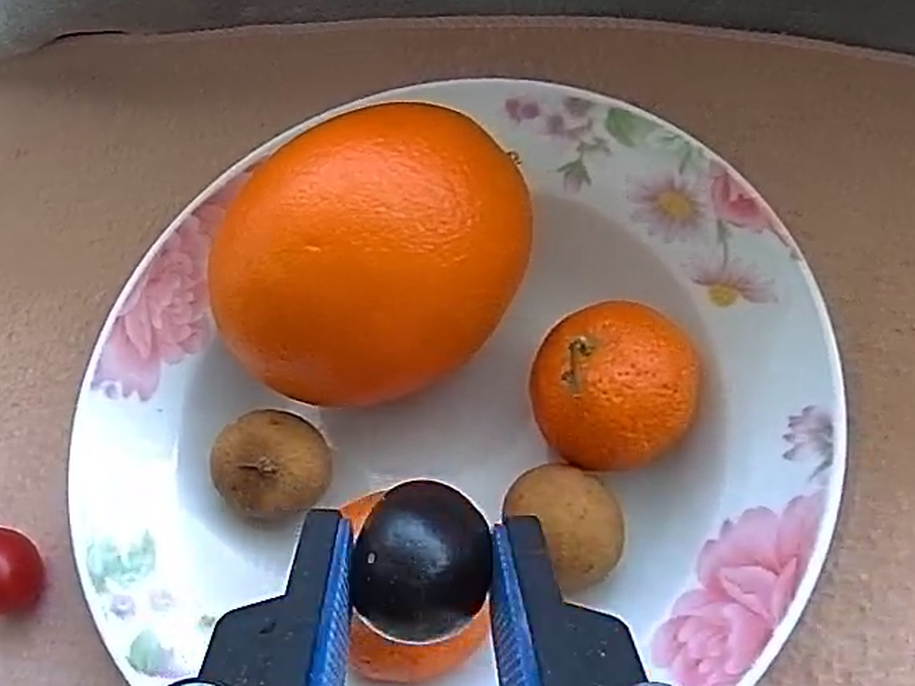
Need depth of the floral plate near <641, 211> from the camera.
The camera is 20.1 centimetres from the floral plate near <641, 211>.
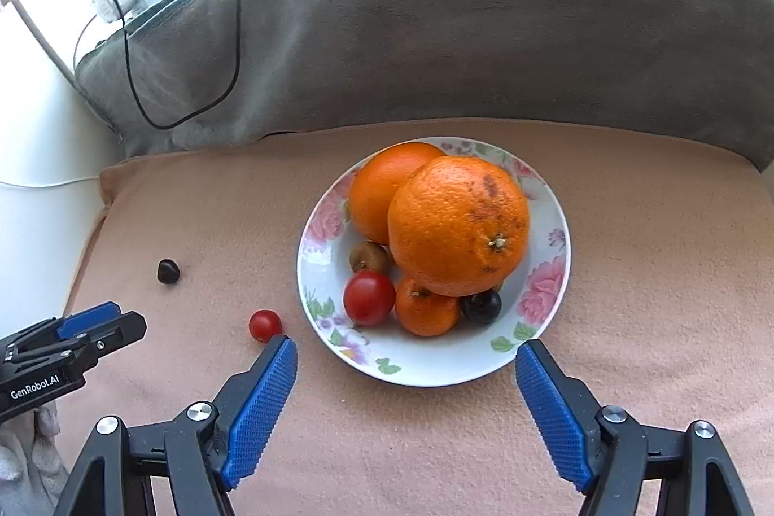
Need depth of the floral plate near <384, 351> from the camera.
The camera is 20.1 centimetres from the floral plate near <384, 351>.
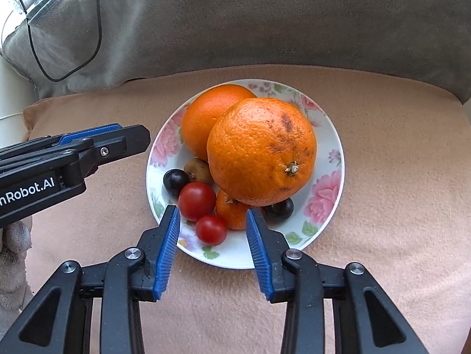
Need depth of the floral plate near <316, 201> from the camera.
The camera is 15.7 centimetres from the floral plate near <316, 201>.
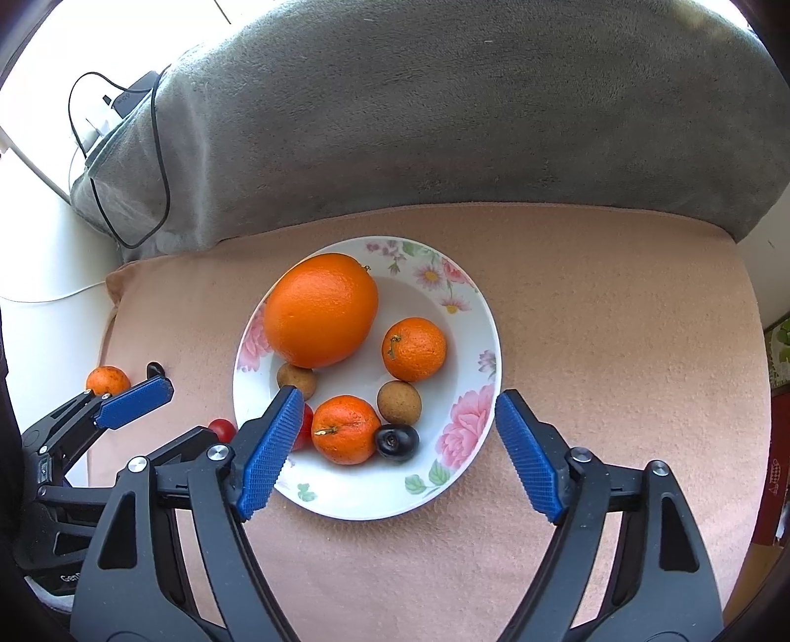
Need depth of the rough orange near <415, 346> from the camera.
The camera is 16.0 centimetres from the rough orange near <415, 346>.
